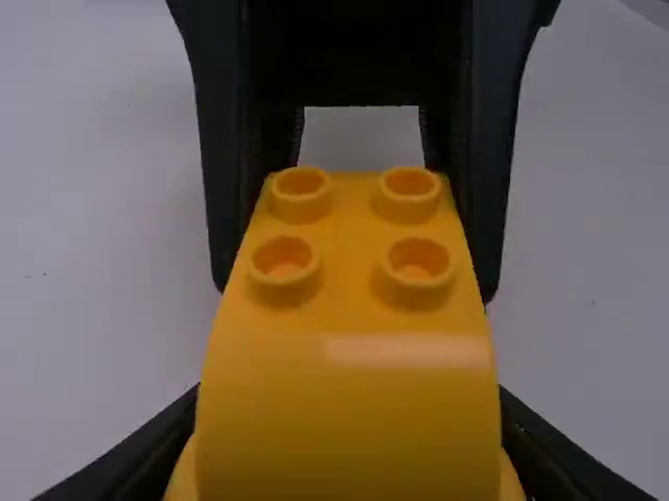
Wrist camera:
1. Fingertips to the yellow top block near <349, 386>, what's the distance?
~5.4cm
